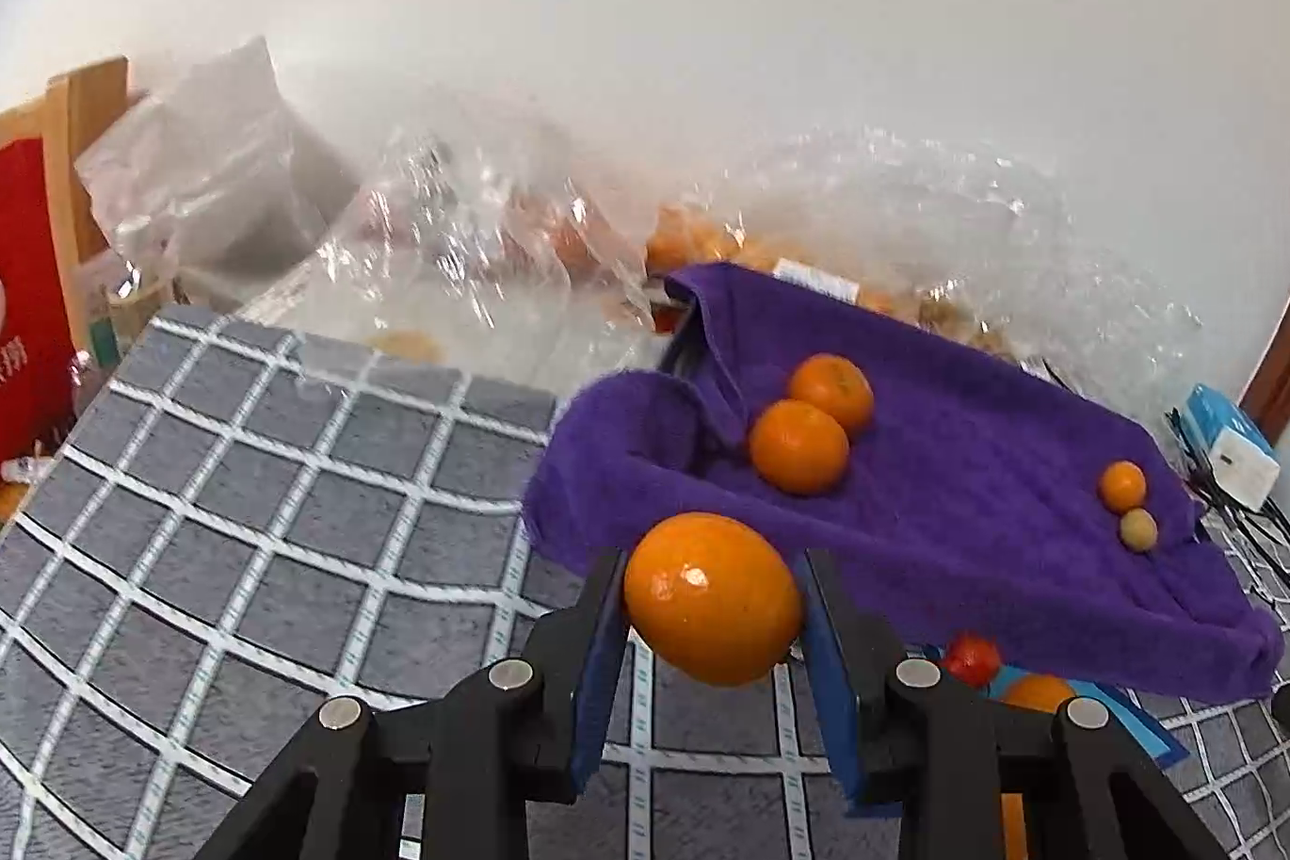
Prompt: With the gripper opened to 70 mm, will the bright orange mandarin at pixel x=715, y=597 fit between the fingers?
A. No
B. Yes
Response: B

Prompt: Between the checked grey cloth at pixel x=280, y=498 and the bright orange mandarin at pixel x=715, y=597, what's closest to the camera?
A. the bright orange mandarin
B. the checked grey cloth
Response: A

